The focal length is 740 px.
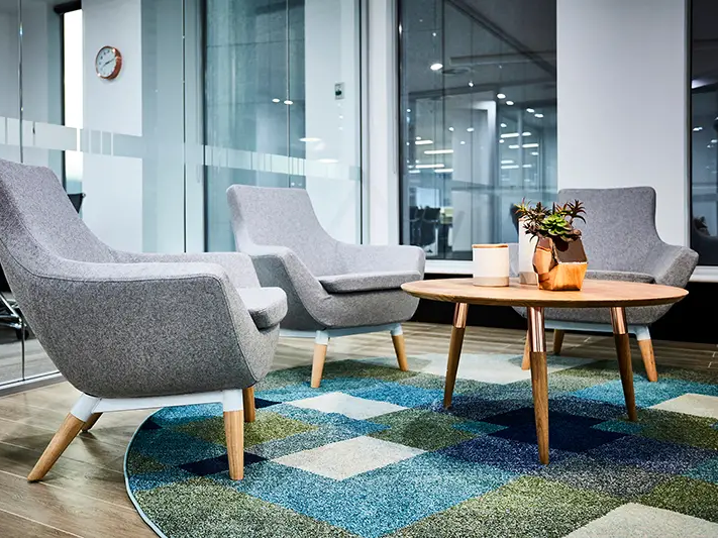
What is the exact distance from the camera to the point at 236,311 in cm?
195

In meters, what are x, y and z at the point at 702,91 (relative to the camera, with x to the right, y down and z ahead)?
(2.26, -1.17, 4.92)

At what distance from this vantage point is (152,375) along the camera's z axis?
6.42 ft

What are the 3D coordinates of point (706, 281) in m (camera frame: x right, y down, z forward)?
(2.13, 0.07, 4.58)

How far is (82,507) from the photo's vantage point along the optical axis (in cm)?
185

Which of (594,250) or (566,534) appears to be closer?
(566,534)

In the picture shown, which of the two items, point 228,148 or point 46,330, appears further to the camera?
point 228,148

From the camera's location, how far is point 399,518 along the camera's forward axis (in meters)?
1.74

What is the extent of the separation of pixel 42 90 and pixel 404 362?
6.93ft

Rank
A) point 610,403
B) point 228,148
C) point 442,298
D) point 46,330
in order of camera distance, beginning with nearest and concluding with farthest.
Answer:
point 46,330, point 442,298, point 610,403, point 228,148

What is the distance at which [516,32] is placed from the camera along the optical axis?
18.3 ft

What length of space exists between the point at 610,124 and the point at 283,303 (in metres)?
3.48

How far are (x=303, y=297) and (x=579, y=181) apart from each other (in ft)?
9.15

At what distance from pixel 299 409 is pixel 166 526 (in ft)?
3.77

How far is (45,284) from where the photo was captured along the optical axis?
1936 millimetres

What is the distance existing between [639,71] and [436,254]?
6.62 ft

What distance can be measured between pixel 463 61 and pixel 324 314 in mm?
3327

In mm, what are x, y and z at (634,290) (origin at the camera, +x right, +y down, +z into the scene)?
(915, 70, 2471)

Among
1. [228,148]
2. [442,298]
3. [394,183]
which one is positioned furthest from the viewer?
[394,183]

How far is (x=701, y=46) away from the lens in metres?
4.90

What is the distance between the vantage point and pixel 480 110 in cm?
579

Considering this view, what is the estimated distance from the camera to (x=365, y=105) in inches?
240

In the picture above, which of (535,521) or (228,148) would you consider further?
(228,148)
